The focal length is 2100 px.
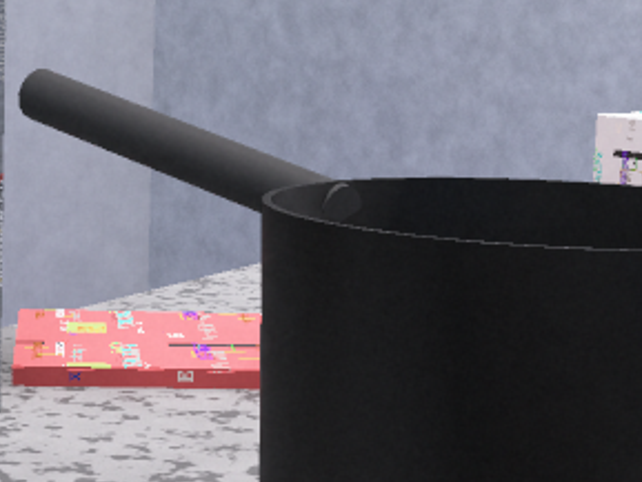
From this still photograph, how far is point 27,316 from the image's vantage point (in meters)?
1.074

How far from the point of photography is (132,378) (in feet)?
3.119

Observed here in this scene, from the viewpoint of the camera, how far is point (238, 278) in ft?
4.229

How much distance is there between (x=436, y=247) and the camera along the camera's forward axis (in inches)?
24.45

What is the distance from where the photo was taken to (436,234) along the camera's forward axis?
2.625ft

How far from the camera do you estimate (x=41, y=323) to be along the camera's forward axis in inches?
41.57
